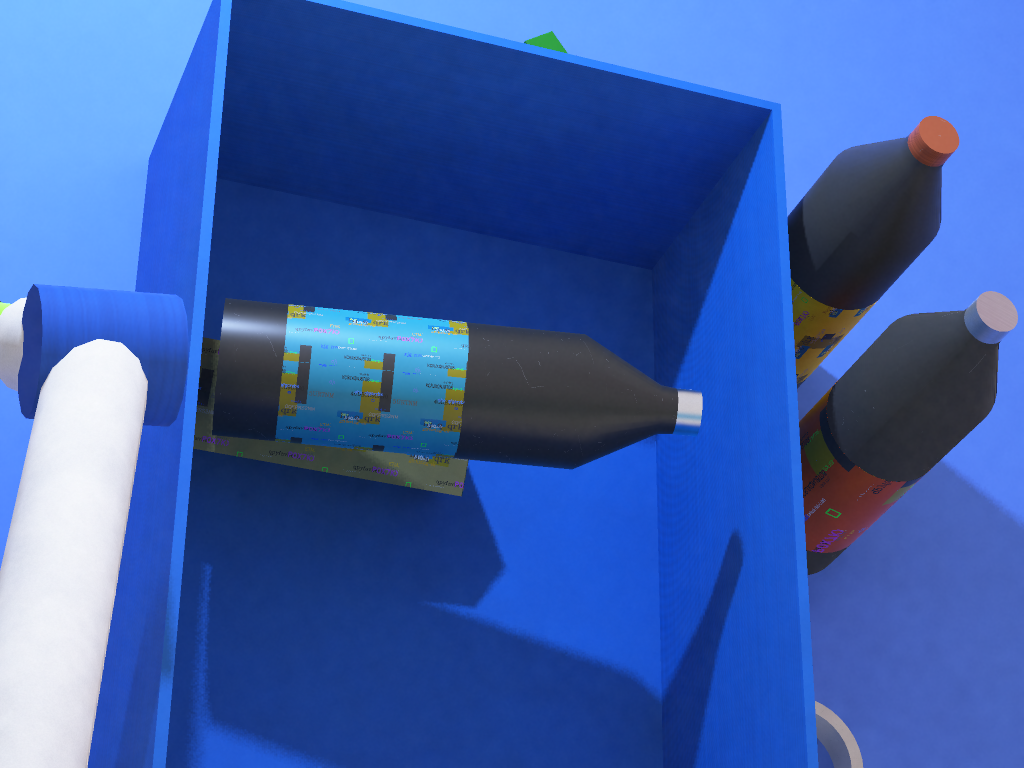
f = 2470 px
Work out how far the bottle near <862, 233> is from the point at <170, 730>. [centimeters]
57 cm
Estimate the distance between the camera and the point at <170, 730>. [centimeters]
158 cm
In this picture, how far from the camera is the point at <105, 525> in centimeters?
122 cm
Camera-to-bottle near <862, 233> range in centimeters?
168 cm
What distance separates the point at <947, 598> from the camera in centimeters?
185 cm
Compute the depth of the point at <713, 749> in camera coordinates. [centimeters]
162 cm
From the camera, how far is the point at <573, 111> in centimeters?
173 cm
